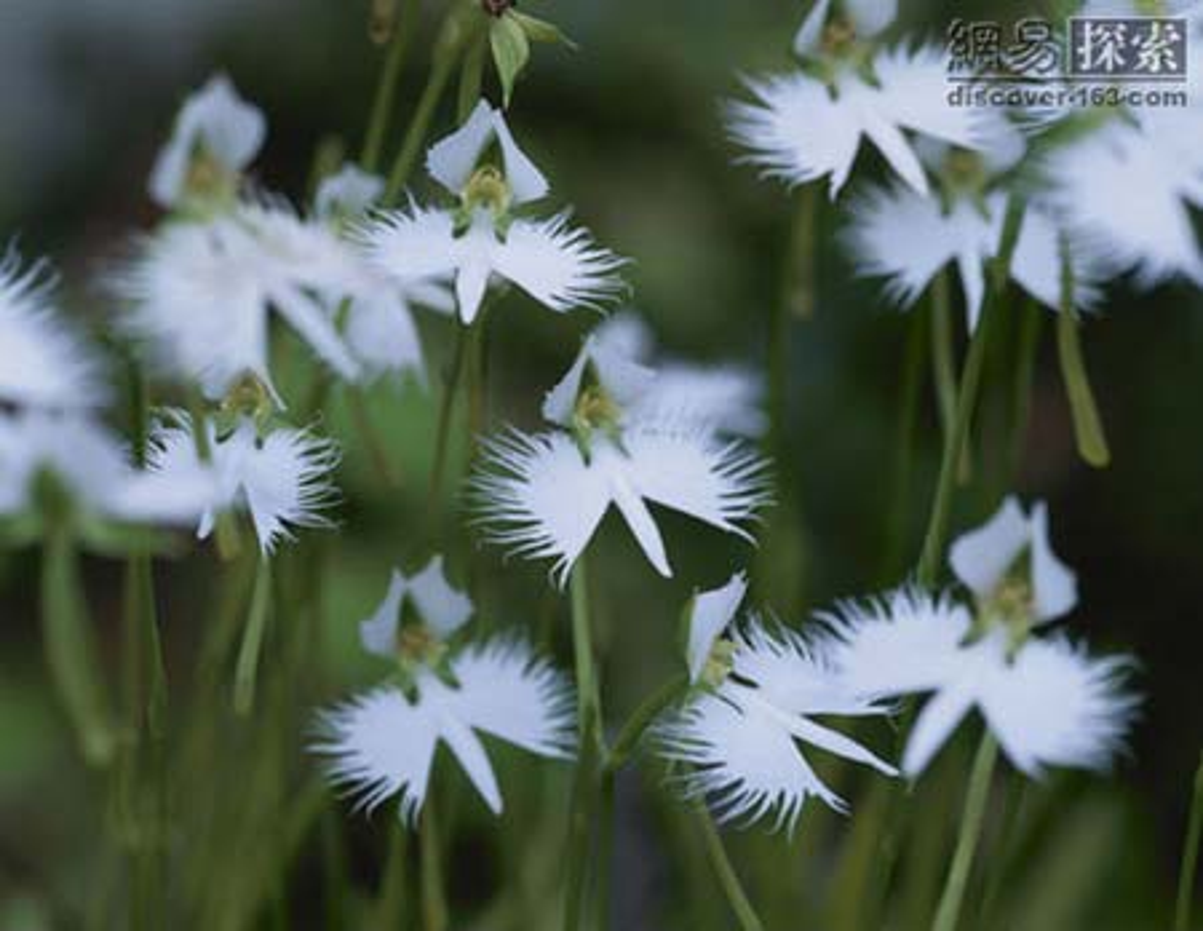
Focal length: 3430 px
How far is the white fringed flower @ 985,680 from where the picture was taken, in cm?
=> It's 36.4cm away.
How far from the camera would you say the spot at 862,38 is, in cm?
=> About 42.4cm from the camera.
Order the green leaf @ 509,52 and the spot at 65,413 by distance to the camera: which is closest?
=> The spot at 65,413 is closer.
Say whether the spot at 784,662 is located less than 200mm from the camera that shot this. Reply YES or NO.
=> NO
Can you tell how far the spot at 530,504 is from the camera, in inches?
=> Estimated at 15.4in.
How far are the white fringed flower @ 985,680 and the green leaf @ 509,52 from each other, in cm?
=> 8.8cm
